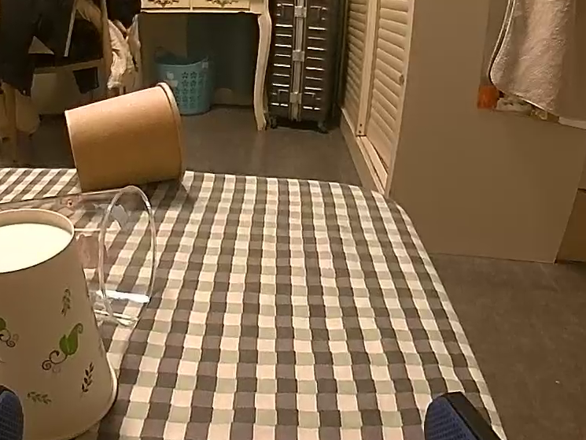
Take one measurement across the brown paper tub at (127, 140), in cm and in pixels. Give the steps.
Real size ≈ 8.7 cm
Edges: (72, 151), (181, 128)
Size in pixels = sqrt((181 - 72)^2 + (151 - 128)^2) = 111 px
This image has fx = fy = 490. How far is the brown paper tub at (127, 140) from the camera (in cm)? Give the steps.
Distance from the camera = focal length * real size / size in pixels = 490 * 8.7 / 111 = 38.4 cm
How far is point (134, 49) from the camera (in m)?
1.93
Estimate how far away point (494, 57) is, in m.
1.02
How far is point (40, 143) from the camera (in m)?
2.07
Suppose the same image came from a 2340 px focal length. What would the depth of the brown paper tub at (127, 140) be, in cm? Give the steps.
Distance from the camera = focal length * real size / size in pixels = 2340 * 8.7 / 111 = 183.4 cm
